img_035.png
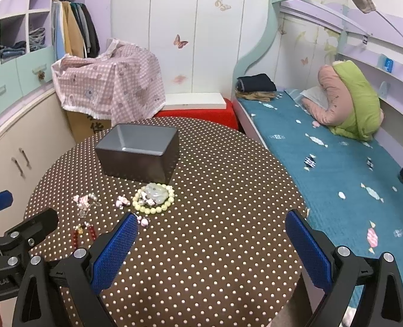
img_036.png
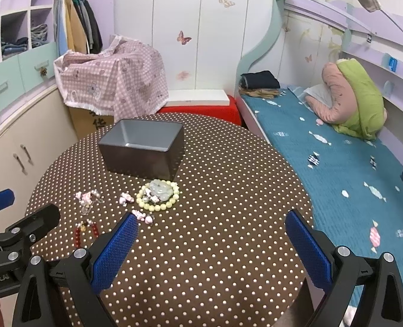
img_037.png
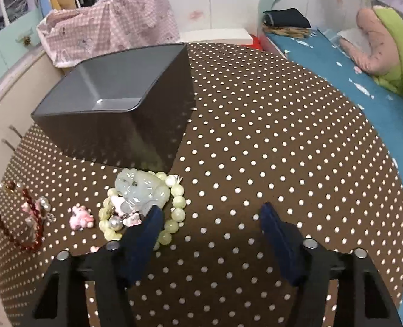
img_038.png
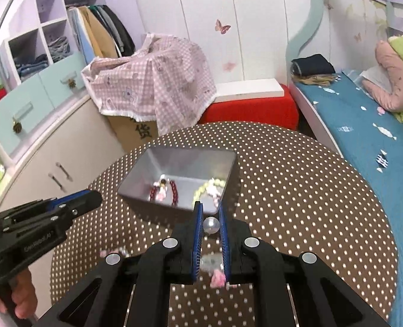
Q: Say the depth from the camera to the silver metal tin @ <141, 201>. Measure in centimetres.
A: 21.2
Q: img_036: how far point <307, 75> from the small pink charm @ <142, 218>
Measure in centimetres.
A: 202.4
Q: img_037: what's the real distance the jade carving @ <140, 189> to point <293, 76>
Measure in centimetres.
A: 23.4
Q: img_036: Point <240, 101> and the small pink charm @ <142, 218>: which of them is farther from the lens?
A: point <240, 101>
